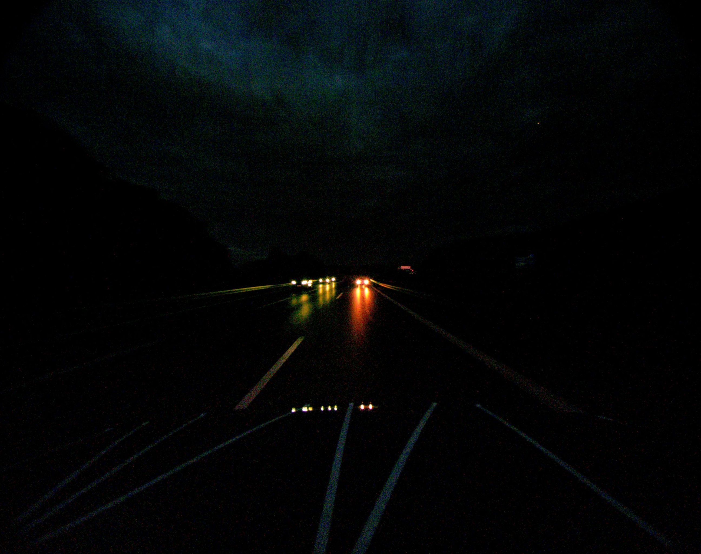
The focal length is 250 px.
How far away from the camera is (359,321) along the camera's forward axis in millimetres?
9316

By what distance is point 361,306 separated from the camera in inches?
526

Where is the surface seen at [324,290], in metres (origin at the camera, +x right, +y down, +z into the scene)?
(-3.14, 1.24, 28.54)

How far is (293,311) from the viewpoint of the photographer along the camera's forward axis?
1225 centimetres

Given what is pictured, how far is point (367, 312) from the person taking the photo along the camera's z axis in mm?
11344

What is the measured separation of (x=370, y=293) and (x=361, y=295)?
2107 mm

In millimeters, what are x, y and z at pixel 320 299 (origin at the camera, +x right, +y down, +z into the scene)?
(-2213, 1432, 17574)

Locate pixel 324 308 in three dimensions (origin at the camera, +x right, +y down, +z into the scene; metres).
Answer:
(-1.44, 1.51, 13.04)

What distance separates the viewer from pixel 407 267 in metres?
69.7

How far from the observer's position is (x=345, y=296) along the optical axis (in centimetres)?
2048

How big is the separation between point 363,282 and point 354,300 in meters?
25.7

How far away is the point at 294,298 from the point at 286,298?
0.71 metres

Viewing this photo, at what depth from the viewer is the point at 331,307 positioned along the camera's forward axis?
44.1 feet

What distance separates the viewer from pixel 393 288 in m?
21.4

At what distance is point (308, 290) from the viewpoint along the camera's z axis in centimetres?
2813
